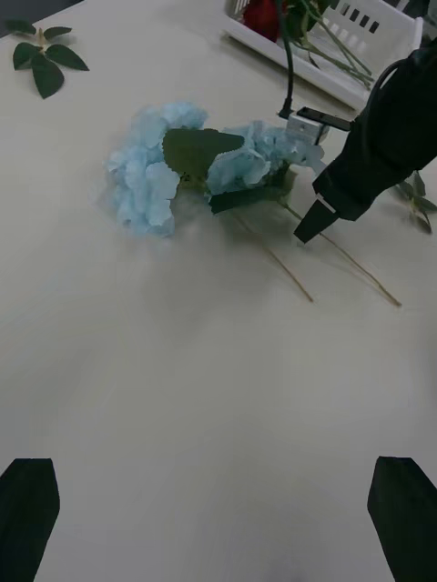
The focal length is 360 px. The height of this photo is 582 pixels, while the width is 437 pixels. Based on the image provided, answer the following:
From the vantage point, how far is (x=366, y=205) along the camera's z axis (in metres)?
0.38

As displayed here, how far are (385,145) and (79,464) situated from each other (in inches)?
15.04

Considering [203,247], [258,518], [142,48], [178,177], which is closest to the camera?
[258,518]

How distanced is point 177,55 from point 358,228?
0.42 m

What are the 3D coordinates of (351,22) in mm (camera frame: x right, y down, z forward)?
(299, -596, 779)

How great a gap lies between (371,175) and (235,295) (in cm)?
18.5

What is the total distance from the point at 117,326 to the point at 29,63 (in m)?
0.40

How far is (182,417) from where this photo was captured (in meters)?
0.32

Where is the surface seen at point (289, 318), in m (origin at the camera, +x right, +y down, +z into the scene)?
(0.082, 0.031, 0.406)

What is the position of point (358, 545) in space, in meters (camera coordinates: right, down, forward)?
(0.125, 0.224, 0.310)

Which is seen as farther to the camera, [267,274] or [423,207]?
[423,207]

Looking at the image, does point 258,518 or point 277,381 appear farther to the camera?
point 277,381

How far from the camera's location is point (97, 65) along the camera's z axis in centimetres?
52.4

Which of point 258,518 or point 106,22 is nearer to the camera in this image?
point 258,518

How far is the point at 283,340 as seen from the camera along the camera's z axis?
0.39m

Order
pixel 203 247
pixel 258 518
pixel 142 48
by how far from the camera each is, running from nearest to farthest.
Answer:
pixel 258 518 → pixel 203 247 → pixel 142 48

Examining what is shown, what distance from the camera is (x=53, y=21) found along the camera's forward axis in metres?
0.54

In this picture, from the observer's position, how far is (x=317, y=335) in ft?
1.34

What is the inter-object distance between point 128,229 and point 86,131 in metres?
0.16

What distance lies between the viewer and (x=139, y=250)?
388 millimetres

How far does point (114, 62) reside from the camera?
54.0 centimetres

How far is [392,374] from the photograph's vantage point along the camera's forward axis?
414 millimetres

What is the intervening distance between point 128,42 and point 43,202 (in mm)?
372
